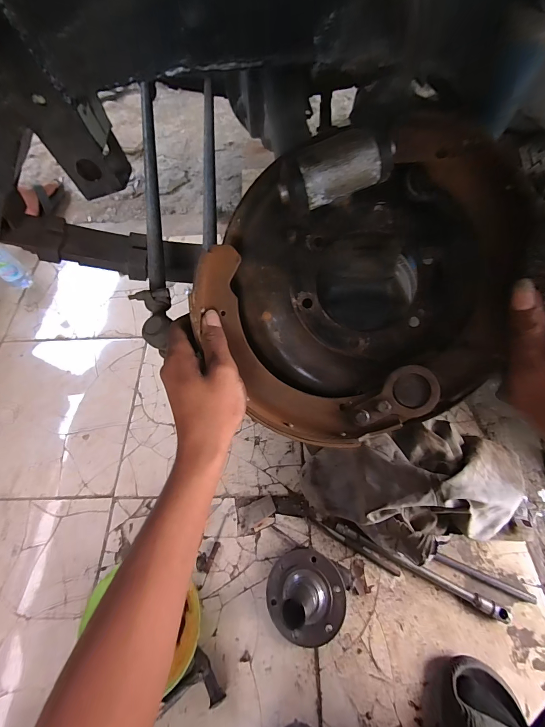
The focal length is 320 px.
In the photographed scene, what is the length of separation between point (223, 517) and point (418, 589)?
372mm

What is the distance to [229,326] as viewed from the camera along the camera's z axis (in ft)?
0.987

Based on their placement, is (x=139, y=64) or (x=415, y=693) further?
(x=415, y=693)

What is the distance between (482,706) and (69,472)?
0.822 metres

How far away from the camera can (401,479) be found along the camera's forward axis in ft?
1.683

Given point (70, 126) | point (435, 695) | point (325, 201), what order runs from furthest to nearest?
point (435, 695), point (70, 126), point (325, 201)

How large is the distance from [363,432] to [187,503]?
0.156 m

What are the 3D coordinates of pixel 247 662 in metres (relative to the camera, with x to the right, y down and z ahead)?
(-0.041, 0.488, 0.526)

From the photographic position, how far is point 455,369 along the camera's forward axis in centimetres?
26.8

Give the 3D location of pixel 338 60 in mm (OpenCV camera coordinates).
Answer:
(62, -285, 302)

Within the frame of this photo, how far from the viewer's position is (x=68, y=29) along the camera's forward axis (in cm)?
26.7

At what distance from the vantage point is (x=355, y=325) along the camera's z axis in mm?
311

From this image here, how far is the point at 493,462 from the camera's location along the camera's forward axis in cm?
57.8

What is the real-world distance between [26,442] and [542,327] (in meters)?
0.946

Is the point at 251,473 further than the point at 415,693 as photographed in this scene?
Yes

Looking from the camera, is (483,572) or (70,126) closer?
(70,126)

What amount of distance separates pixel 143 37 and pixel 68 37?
0.200 feet

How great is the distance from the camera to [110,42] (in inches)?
10.94

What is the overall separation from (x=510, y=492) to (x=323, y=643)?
397 millimetres

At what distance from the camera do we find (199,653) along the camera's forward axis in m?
0.525

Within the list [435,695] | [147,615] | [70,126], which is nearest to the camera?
[147,615]

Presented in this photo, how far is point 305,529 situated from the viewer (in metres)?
0.629

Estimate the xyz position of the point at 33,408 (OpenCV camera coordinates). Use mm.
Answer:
(-585, 110, 786)
